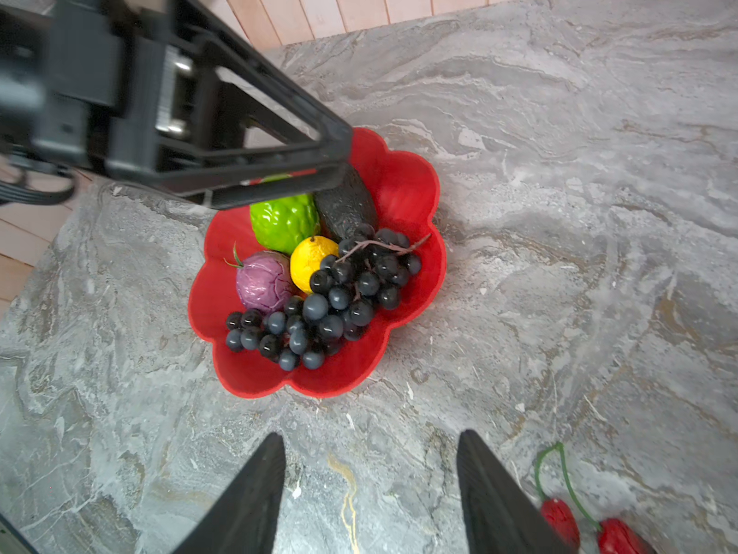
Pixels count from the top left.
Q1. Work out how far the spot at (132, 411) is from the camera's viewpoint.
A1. 338 millimetres

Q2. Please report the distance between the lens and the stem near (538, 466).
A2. 208 millimetres

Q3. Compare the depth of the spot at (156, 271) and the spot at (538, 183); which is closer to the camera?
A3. The spot at (538, 183)

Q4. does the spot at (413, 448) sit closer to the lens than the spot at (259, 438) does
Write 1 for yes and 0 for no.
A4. 1

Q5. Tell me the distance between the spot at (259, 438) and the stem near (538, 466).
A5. 221 millimetres

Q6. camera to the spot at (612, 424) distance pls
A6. 203 millimetres

